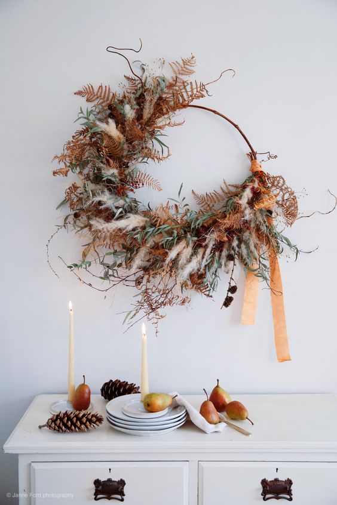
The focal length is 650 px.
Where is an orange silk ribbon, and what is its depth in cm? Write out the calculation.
Location: (275, 299)
Endpoints: (251, 162), (278, 360)
Apparent span = √((278 - 251)² + (360 - 162)²) = 200 px
Physical span ≈ 62.9 cm
Depth = focal length × physical span / apparent span = 650 × 62.9 / 200 = 204.4 cm
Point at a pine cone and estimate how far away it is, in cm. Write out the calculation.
Location: (73, 421)
Endpoints: (39, 426), (103, 419)
Apparent span = √((103 - 39)² + (426 - 419)²) = 64 px
Physical span ≈ 17.4 cm
Depth = focal length × physical span / apparent span = 650 × 17.4 / 64 = 176.7 cm
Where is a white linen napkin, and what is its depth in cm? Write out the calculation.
Location: (196, 415)
Endpoints: (169, 394), (221, 431)
Apparent span = √((221 - 169)² + (431 - 394)²) = 64 px
Physical span ≈ 17.3 cm
Depth = focal length × physical span / apparent span = 650 × 17.3 / 64 = 175.7 cm
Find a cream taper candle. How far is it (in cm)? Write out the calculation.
Location: (70, 357)
Endpoints: (70, 301), (70, 400)
Apparent span = 400 - 301 = 99 px
Physical span ≈ 28.6 cm
Depth = focal length × physical span / apparent span = 650 × 28.6 / 99 = 187.8 cm
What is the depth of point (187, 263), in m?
1.897
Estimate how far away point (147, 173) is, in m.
2.021
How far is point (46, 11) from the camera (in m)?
2.014
